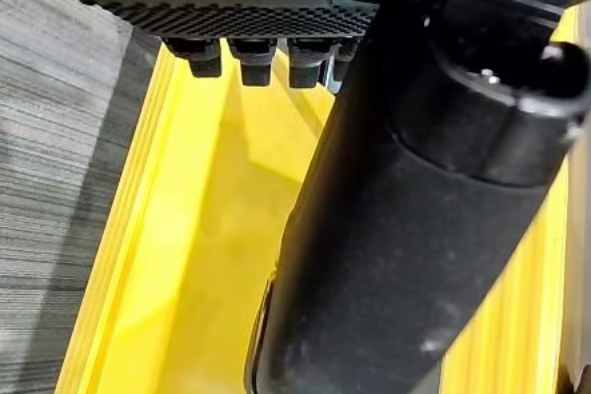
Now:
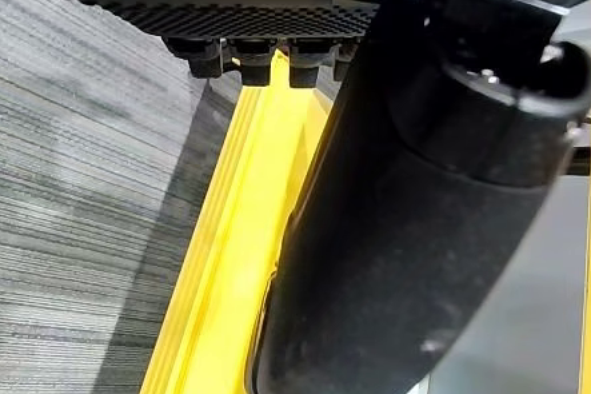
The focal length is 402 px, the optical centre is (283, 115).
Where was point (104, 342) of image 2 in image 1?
[42, 287]
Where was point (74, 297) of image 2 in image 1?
[3, 244]
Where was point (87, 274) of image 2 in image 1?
[16, 221]
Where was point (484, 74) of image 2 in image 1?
on the gripper
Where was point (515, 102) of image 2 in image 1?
on the gripper
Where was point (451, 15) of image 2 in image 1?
on the gripper
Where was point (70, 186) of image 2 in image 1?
out of view
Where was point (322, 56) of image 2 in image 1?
on the gripper
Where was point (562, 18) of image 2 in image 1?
on the gripper
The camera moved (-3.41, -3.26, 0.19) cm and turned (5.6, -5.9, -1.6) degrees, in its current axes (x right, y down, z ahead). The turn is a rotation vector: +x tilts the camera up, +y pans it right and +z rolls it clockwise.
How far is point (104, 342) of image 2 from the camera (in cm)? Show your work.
Match in image 1: (42, 287)
Lens distortion: small
Corrected for the turn = (42, 287) rotated by (-5.6, 5.9, 1.6) degrees = (81, 318)
Shift in y = 318 - 342 = -24 px
Pixels from centre = 318 - 115 = 203 px
Depth = (focal length * move down - pixels from centre * move ahead) / shift = (402 * (-3.26) - 203 * 0.19) / (-24) = (-1310.52 - 38.57) / (-24) = -1349.09 / (-24) = 56.2 cm
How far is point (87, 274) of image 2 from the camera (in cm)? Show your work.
Match in image 1: (16, 221)
Lens distortion: small
Corrected for the turn = (16, 221) rotated by (-5.6, 5.9, 1.6) degrees = (62, 250)
Shift in x = 62 - 87 = -25 px
Pixels from centre = 62 - 283 = -221 px
Depth = (focal length * move right - pixels from centre * move ahead) / shift = (402 * (-3.41) - (-221) * 0.19) / (-25) = (-1370.82 - (-41.99)) / (-25) = -1328.83 / (-25) = 53.2 cm
